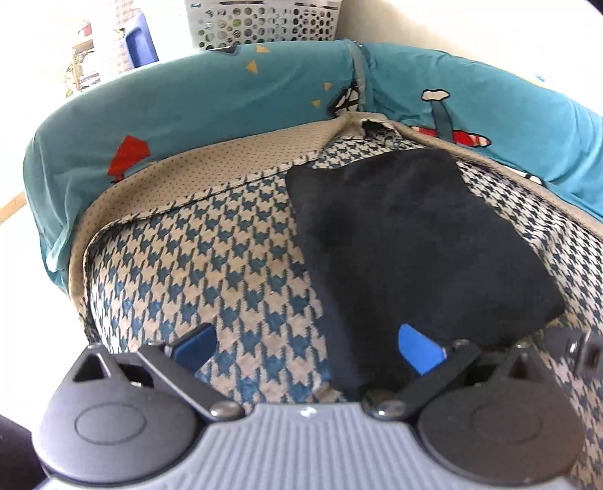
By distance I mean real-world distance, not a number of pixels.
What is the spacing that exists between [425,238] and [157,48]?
1.929 feet

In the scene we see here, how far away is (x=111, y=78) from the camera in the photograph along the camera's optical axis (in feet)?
0.689

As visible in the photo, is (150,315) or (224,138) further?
(224,138)

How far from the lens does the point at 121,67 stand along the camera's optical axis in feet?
2.146

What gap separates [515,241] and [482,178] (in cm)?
19.4

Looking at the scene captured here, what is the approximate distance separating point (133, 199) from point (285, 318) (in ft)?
0.745

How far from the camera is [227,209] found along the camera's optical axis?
0.898 feet

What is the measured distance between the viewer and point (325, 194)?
24.1cm

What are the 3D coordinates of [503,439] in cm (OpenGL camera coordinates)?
(4.2, -3.9, -4.0)

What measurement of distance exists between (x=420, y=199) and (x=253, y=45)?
1.066 ft

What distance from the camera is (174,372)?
7.4cm

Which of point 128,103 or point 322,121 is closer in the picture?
point 128,103

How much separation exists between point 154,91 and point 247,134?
0.153 metres

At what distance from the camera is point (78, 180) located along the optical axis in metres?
0.214

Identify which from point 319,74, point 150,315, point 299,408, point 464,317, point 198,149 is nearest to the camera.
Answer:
point 299,408

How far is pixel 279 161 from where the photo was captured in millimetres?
344

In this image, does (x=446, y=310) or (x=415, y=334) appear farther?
(x=446, y=310)

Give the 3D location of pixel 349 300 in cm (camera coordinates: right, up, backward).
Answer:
(2.7, -2.7, -17.6)

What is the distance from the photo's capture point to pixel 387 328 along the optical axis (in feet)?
0.559

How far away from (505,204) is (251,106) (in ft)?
1.208

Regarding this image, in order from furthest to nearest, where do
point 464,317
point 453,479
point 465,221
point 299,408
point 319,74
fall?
point 319,74
point 465,221
point 464,317
point 299,408
point 453,479

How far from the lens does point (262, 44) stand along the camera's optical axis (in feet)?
1.071

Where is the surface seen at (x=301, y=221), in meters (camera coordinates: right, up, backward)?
(-0.005, 0.029, -0.219)
